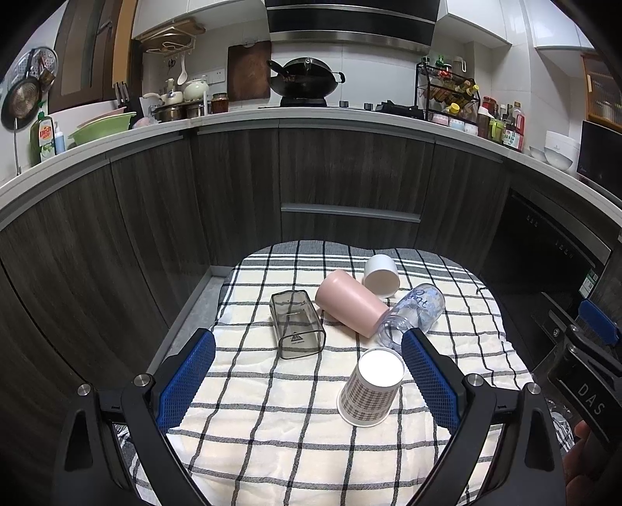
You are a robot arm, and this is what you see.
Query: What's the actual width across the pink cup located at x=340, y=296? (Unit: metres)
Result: 0.066 metres
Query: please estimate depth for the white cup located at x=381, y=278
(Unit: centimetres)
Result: 41.7 centimetres
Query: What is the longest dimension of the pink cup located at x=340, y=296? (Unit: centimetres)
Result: 10.8 centimetres
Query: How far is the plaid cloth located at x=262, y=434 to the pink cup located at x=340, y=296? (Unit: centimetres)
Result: 23.1 centimetres
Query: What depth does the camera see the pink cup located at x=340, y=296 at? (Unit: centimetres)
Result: 36.3 centimetres
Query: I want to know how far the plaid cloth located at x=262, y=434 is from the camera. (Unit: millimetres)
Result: 231 millimetres
